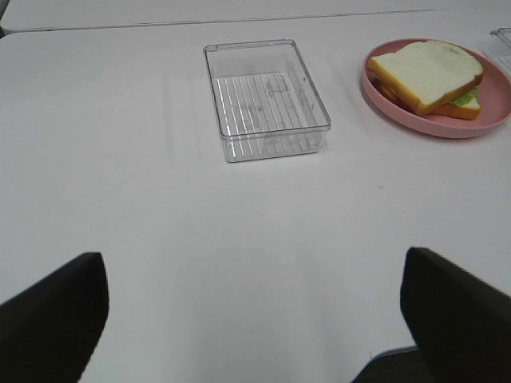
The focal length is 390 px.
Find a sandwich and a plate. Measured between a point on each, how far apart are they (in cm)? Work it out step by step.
Sandwich: pixel (429, 75), depth ≈ 53.8 cm
Plate: pixel (493, 97), depth ≈ 57.0 cm
Gap across the image ≈ 10.8 cm
Depth gap = 57.0 − 53.8 = 3.2 cm
Total distance = √(gap across the image² + depth gap²) = √(10.8² + 3.2²) = 11.3 cm
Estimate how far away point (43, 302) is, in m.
0.09
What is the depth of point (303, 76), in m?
0.55
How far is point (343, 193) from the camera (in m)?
0.46
